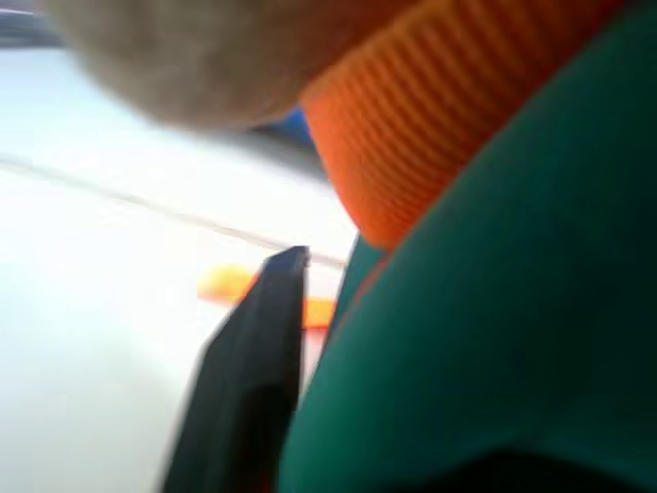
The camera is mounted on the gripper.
Q1. please estimate depth for the spot at column 364, row 139
In inches, please. Just the number.
A1. 2.5

Q2. I want to know how far the spot at column 492, row 272 is from the camera. In inches, please. Just the number.
A2. 2.0

Q3. Please verify whether the lens is less than 2 in from the spot at column 400, row 146. Answer yes or no.
A3. No.

Q4. Report the point-to-point distance between the spot at column 575, row 163 and the spot at column 601, row 61. In inches, please. Just the number.
A4. 0.5

Q5. Let me know whether the spot at column 543, row 87 is farther from the camera than 4 in. Answer yes or no.
A5. No.

Q6. What depth would a depth sensor at the camera report for the spot at column 441, row 86 in inches? Just the number.
A6. 2.2

